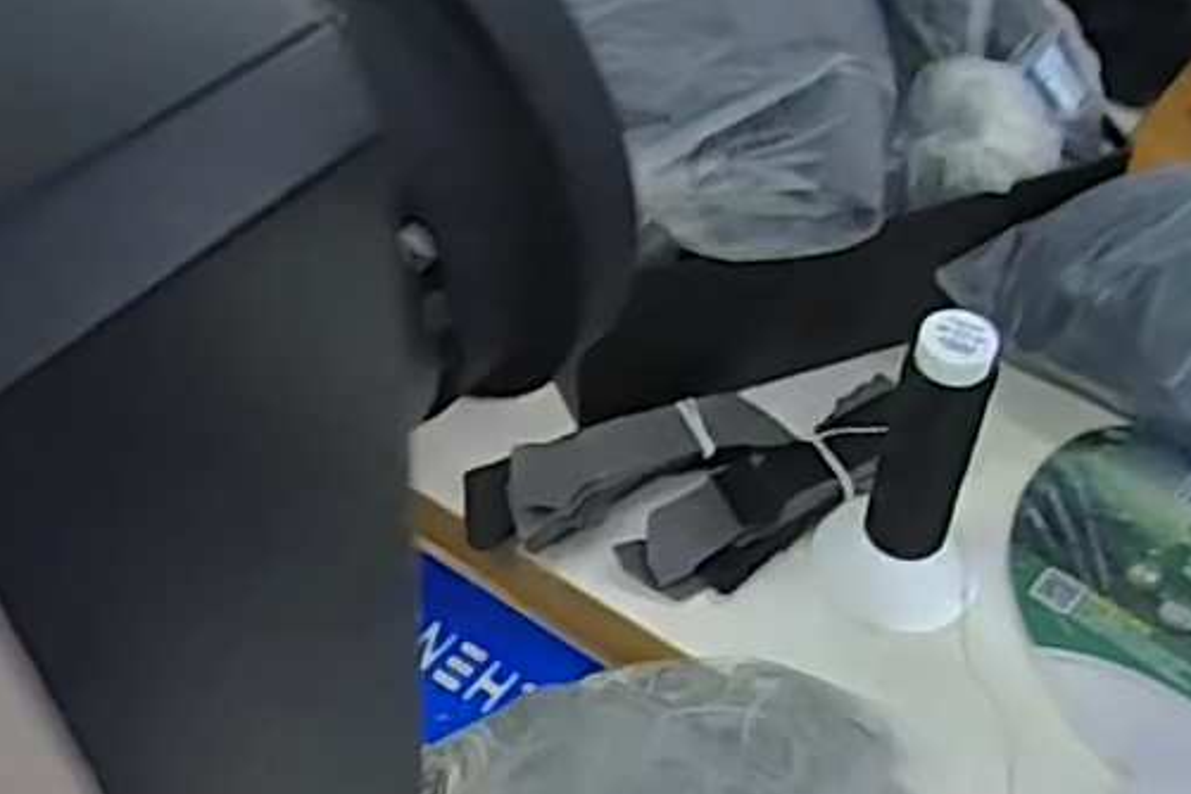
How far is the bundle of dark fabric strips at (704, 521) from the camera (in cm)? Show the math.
Edges: (462, 515), (877, 467)
True size ≈ 19.0 cm
Size in pixels = √((877 − 462)² + (515 − 467)²) = 418 px
Focal length ≈ 1330 px
Depth = focal length × true size / size in pixels = 1330 × 19.0 / 418 = 60.5 cm
